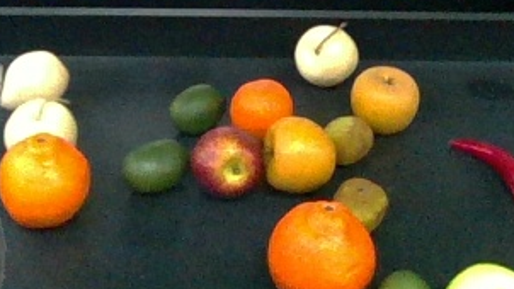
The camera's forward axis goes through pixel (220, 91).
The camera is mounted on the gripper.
- Express the location of the red apple relative to the camera as a 3D vector in centimeters, with the axes being x forward, y left, z up.
= (73.0, -0.5, -7.6)
